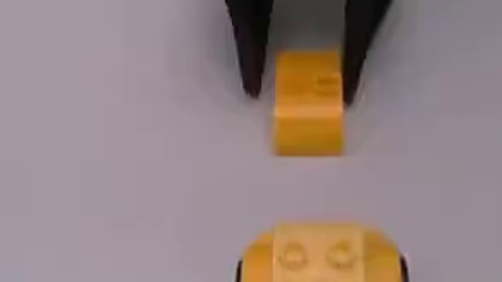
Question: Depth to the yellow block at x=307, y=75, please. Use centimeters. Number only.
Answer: 32

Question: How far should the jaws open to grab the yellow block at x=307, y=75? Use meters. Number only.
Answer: 0.03

